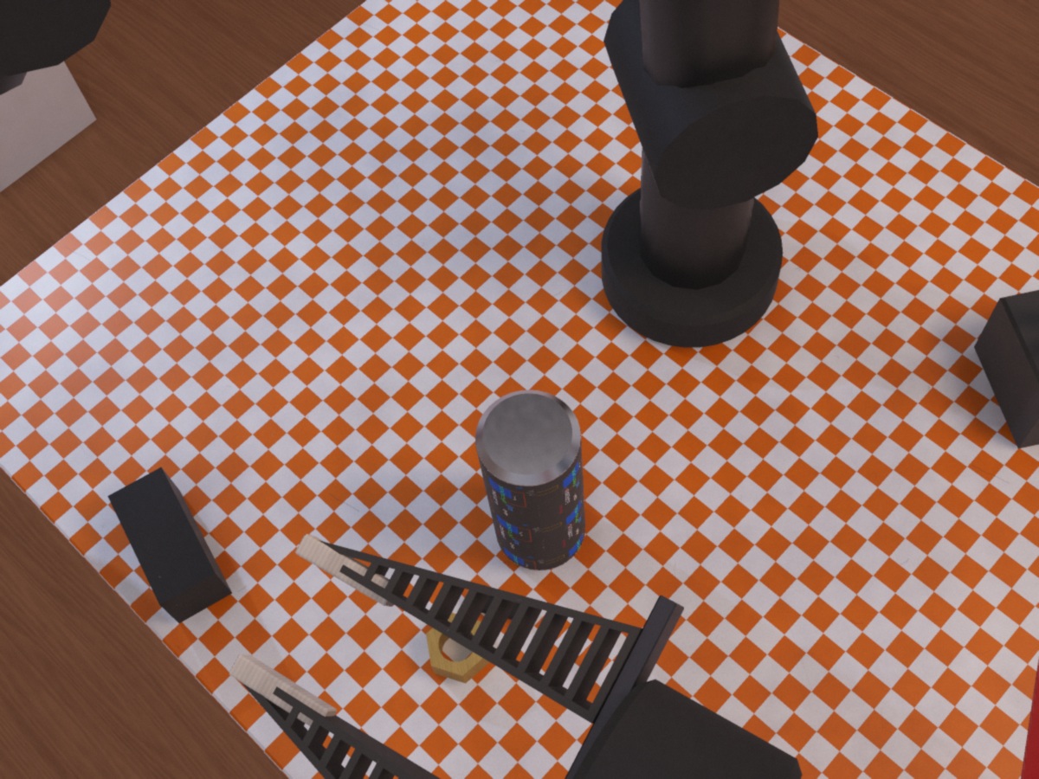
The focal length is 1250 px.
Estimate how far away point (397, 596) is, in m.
0.409
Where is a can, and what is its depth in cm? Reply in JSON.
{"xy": [533, 478], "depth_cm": 61.1}
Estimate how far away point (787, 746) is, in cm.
67.3
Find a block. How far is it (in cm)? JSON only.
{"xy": [169, 545], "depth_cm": 71.2}
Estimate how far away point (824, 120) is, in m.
0.866
